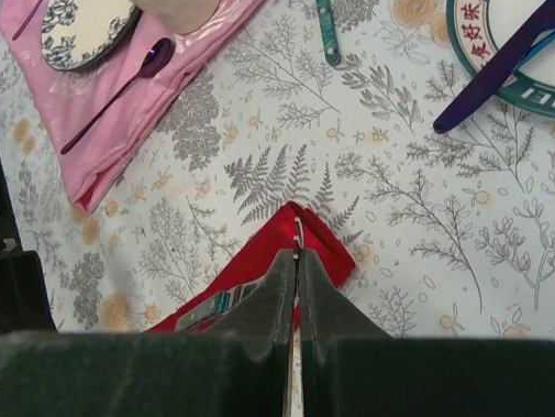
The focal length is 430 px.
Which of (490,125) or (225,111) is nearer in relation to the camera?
(490,125)

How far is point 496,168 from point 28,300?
35.5 cm

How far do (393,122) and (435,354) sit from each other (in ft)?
1.08

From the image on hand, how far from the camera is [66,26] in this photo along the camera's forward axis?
2.061 feet

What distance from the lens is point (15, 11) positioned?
0.72 metres

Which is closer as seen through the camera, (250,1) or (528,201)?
(528,201)

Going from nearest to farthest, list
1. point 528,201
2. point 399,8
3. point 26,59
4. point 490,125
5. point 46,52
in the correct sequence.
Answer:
point 528,201 → point 490,125 → point 399,8 → point 46,52 → point 26,59

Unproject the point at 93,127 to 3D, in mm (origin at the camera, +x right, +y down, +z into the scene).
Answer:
(-226, -101, 545)

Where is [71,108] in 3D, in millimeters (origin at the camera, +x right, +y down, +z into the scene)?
(-270, -132, 580)

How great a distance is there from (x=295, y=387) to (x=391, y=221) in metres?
0.25

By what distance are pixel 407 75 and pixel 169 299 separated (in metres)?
0.30

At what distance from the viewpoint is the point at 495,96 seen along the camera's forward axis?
0.994 feet

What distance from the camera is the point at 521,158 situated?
284mm

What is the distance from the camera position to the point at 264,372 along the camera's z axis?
4.4 centimetres

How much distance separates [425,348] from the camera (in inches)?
1.31

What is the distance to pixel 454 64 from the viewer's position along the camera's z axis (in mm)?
325

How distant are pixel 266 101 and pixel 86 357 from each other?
15.68 inches

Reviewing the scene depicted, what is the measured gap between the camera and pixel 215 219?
0.41 m

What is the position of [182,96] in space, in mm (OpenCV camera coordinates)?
(-103, -123, 480)

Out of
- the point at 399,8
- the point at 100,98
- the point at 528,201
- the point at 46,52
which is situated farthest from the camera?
the point at 46,52

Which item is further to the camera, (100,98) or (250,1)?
(100,98)

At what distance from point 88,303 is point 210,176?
20.1 cm

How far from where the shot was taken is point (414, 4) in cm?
35.5
